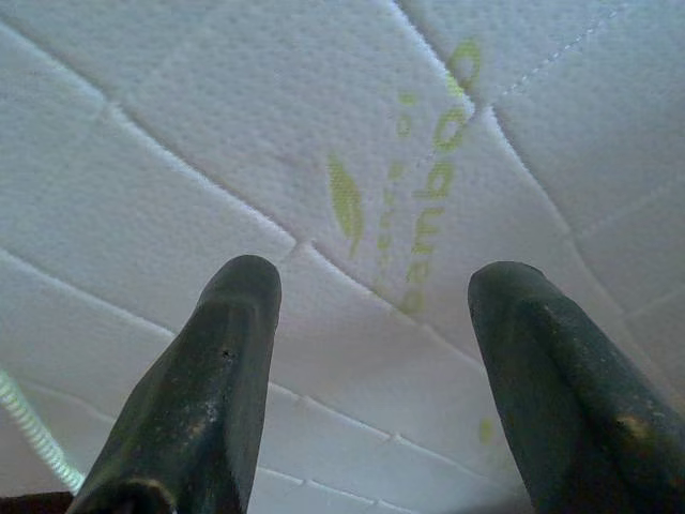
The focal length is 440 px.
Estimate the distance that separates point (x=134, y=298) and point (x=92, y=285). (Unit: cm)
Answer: 1.9 centimetres or so.
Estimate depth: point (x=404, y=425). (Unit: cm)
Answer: It's roughly 34.7 centimetres from the lens.
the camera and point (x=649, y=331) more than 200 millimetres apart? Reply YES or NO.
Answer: YES
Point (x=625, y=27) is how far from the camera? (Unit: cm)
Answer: The camera is 15.4 centimetres from point (x=625, y=27).
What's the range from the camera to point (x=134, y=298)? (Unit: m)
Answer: Around 0.217 metres.
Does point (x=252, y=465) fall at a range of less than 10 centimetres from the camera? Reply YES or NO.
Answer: YES
